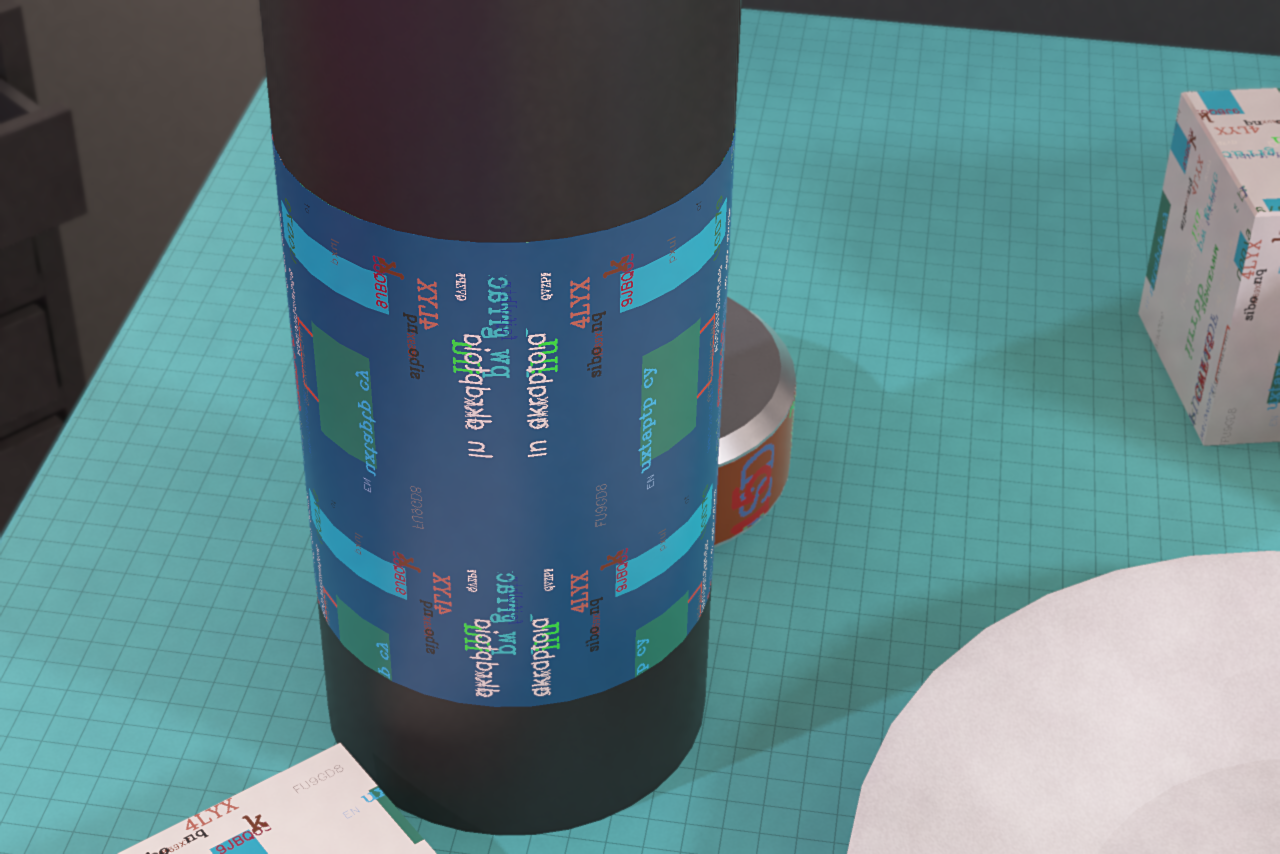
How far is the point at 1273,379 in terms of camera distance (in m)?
0.58

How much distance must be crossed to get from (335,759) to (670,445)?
105 mm

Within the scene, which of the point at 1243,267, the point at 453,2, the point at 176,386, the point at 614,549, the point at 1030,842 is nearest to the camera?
the point at 453,2

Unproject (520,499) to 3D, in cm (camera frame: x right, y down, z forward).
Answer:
(-2.3, 1.4, 42.5)

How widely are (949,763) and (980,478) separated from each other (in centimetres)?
12.2

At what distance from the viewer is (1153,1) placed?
76.0cm

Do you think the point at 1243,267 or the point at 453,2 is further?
the point at 1243,267

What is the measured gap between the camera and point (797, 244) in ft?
2.19

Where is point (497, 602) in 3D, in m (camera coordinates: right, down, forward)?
(-0.028, 0.035, 0.441)

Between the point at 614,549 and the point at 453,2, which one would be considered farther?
the point at 614,549

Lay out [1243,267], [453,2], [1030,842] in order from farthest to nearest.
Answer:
[1243,267]
[1030,842]
[453,2]

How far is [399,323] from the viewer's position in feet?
1.32

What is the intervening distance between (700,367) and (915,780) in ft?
0.35

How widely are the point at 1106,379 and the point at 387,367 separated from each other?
27.2 cm

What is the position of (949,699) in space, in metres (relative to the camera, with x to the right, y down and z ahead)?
(0.068, 0.060, 0.488)

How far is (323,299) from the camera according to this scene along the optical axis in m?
0.41

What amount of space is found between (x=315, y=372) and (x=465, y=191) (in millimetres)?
65

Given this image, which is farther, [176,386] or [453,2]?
[176,386]

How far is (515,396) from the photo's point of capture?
1.342 feet

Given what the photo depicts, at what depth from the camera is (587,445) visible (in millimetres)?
420

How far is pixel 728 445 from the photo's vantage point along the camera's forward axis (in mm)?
539

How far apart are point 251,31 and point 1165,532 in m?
1.85

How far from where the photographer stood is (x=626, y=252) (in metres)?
0.40
